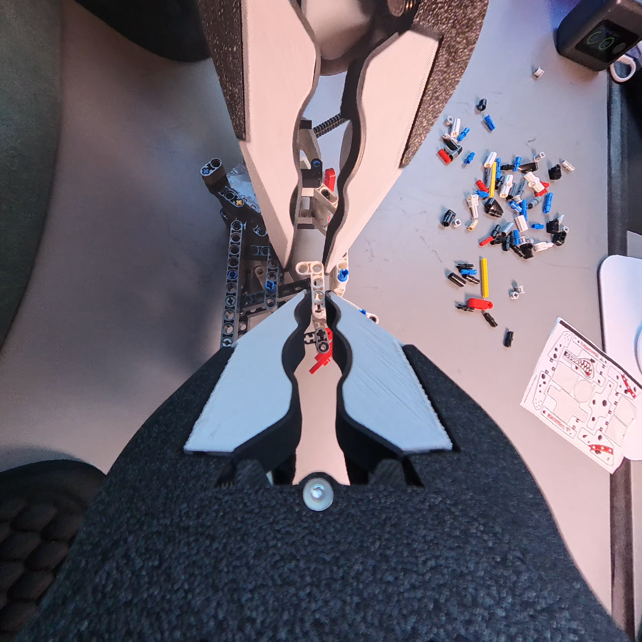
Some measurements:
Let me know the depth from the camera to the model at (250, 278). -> around 7.0in
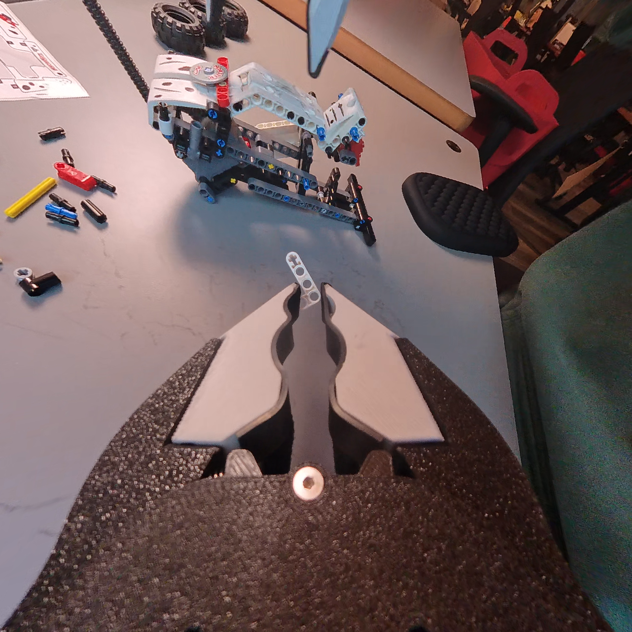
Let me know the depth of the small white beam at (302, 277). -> around 5.8in
